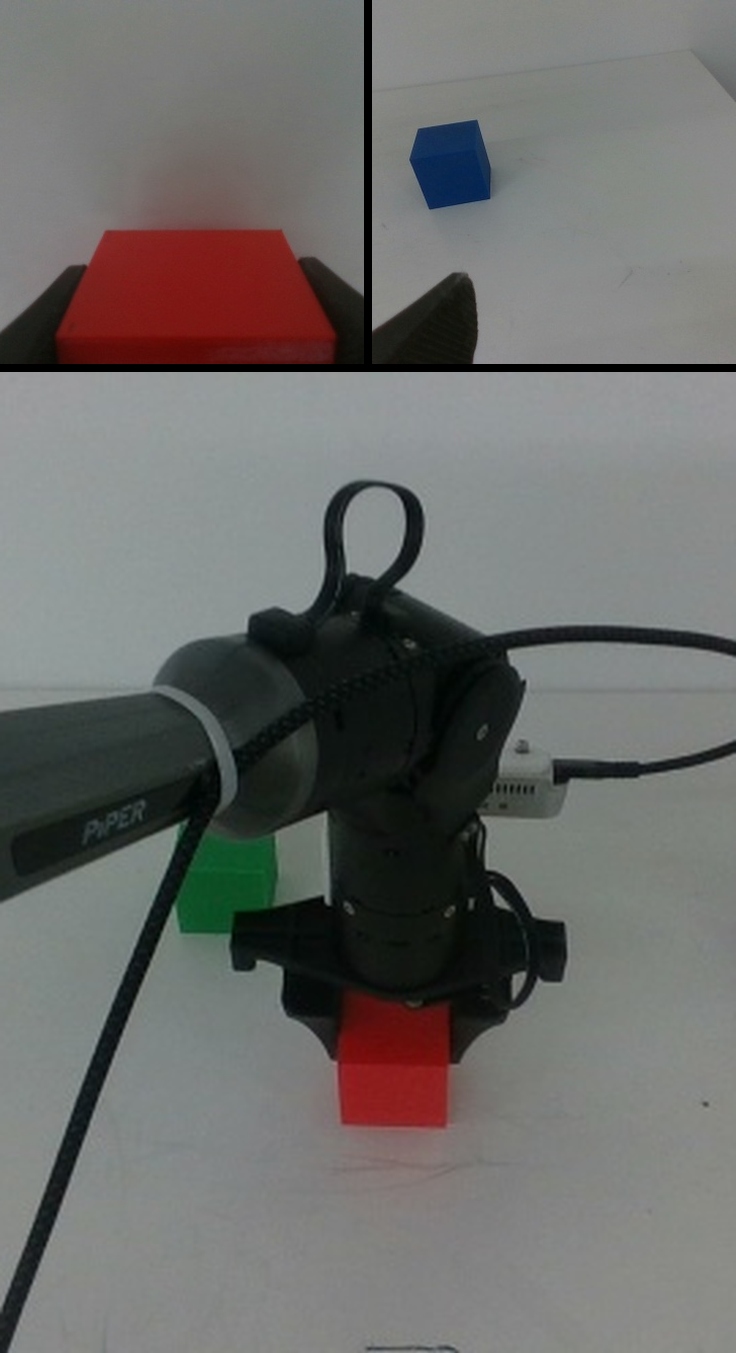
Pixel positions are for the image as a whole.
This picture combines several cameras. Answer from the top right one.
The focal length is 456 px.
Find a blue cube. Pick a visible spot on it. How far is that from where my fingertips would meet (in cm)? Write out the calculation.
Where the fingertips would meet: pixel (612, 307), depth ~ 11.9 cm
Blue cube: pixel (449, 163), depth ~ 36.1 cm
Forward = object depth - fingertip depth = 36.1 - 11.9 = 24.2 cm
Right of the fingertips ~ -11.3 cm
Down from the fingertips ~ -4.9 cm
Distance = sqrt(forward**2 + right**2 + down**2) = sqrt(24.2**2 + (-11.3)**2 + (-4.9)**2) = 27.2 cm
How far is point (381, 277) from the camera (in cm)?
32.7
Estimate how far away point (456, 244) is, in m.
0.349
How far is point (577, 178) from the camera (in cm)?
40.6
